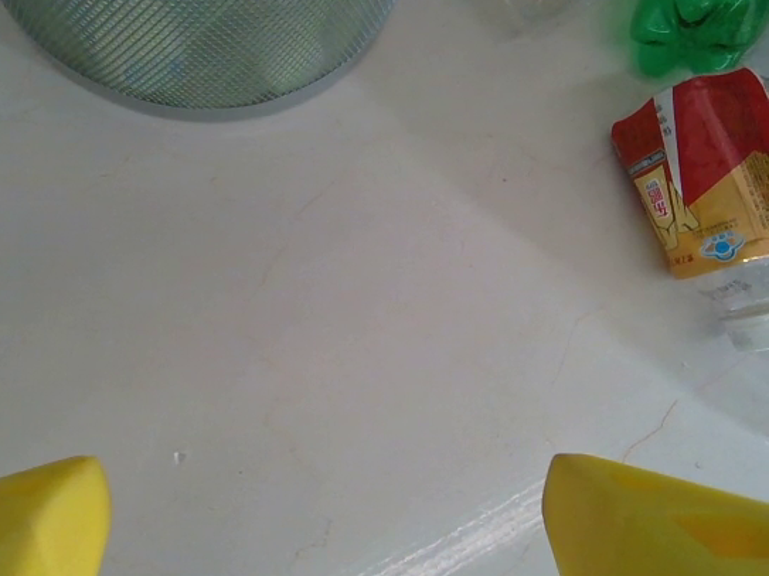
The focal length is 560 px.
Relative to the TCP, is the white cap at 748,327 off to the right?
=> Yes.
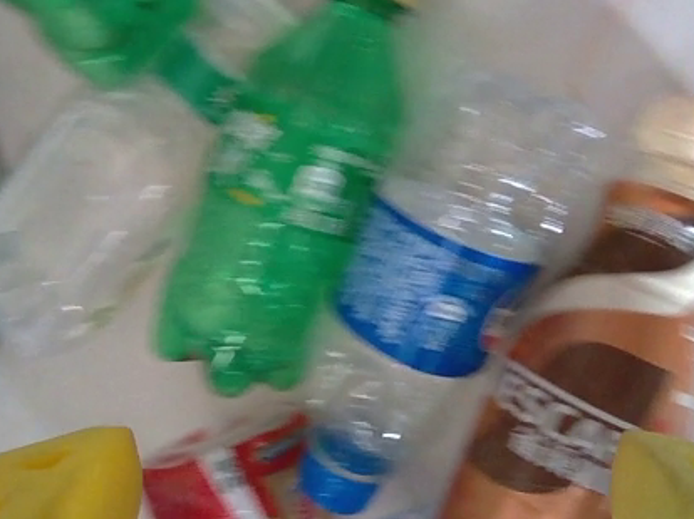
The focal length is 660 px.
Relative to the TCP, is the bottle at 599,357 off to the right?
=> Yes.
